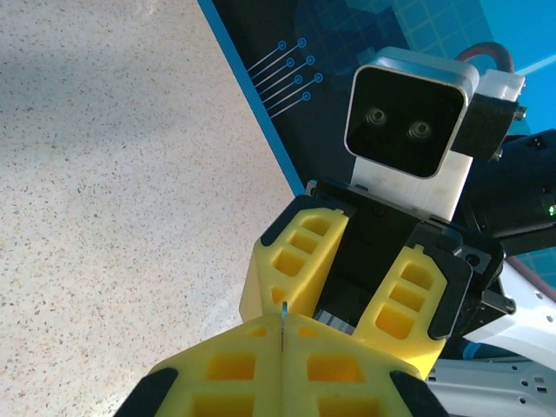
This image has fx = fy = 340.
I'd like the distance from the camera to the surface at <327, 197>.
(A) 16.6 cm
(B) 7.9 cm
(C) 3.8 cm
(A) 16.6 cm
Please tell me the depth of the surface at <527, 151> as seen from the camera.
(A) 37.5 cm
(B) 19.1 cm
(B) 19.1 cm
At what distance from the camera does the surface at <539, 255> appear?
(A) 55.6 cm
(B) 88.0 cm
(A) 55.6 cm
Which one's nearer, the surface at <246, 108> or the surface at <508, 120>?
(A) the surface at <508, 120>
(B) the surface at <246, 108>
(A) the surface at <508, 120>
